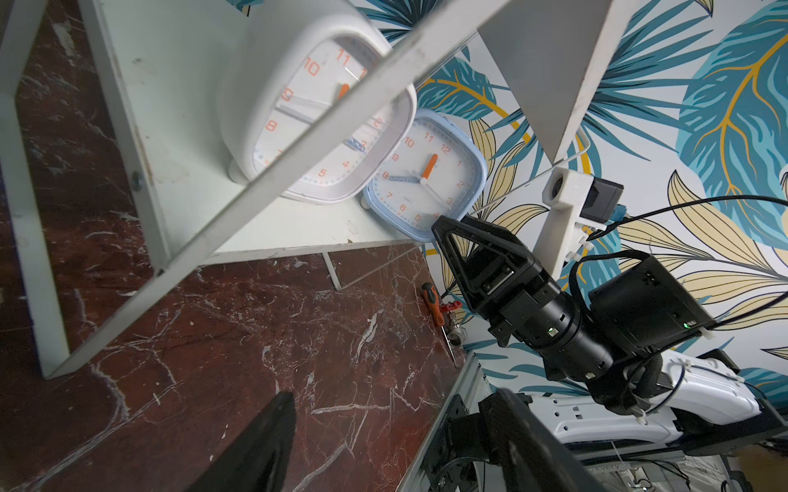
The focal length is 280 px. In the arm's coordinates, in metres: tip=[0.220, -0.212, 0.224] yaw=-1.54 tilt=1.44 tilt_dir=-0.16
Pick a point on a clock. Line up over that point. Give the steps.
Clock: pixel (428, 181)
Going straight down, the gripper lands at: (127, 491)
Error right in the image ≈ 0.030 m
Error up in the image ≈ 0.175 m
Image right, in the arm's axes = (cos(yaw), sin(yaw)) = (cos(-1.54), sin(-1.54)) = (0.031, -1.000)
Image up, in the arm's axes = (-sin(yaw), cos(yaw)) = (1.000, 0.031)
Move = error right · image right + error up · image up = 0.030 · (0.031, -1.000) + 0.175 · (1.000, 0.031) = (0.176, -0.025) m
Target = tip + move = (0.220, -0.212) + (0.176, -0.025) = (0.396, -0.237) m
Distance to move = √(0.176² + (-0.025)²) = 0.178 m
Lined up already (within 0.02 m)? 0.178 ≥ 0.02, so no
